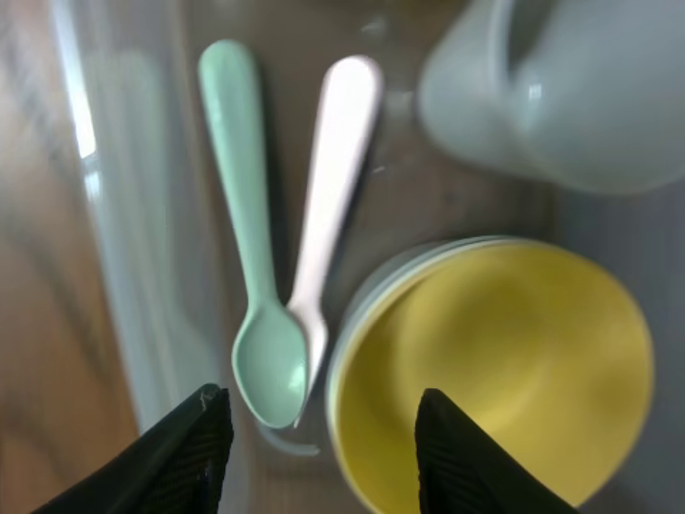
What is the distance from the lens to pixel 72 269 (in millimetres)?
193

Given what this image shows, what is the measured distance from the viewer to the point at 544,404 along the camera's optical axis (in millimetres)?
210

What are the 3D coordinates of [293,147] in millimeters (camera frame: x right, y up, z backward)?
(-21, 47, -199)

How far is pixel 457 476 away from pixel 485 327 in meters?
0.15

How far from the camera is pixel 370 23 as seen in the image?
19.3 centimetres

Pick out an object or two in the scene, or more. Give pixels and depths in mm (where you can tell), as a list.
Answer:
- white spoon (333, 172): 195 mm
- yellow bowl (508, 371): 219 mm
- pale cup (580, 86)
- mint green spoon (249, 229): 195 mm

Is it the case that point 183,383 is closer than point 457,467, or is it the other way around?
point 457,467

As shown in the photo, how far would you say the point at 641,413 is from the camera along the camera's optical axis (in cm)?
17.8

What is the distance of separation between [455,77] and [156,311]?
0.521ft

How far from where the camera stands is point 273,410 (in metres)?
0.22

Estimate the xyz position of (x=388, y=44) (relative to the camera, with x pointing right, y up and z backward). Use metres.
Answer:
(0.019, 0.090, -0.196)

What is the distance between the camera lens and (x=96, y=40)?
0.18m

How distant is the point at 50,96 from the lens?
177 millimetres

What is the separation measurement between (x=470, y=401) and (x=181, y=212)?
158mm

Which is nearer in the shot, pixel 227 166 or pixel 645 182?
pixel 645 182

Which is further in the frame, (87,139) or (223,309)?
(223,309)

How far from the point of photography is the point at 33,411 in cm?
20.5

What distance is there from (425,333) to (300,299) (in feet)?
0.19
